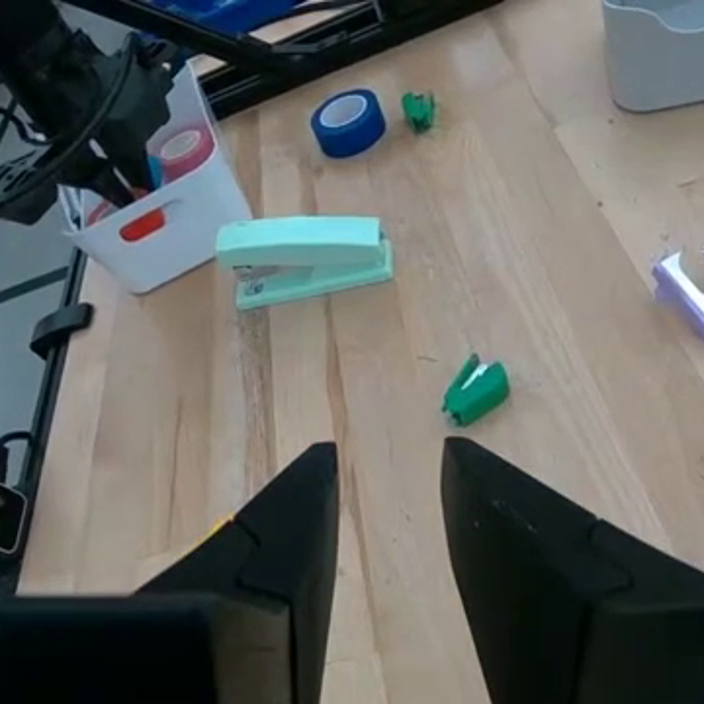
**For a narrow frame that holds only half the photo, left or right, which half should go in so the white bin at pixel (699,49) is excluded?**
left

**If the white bin at pixel (699,49) were shoved to the left across the picture, would it head toward the middle or the edge?**
the middle

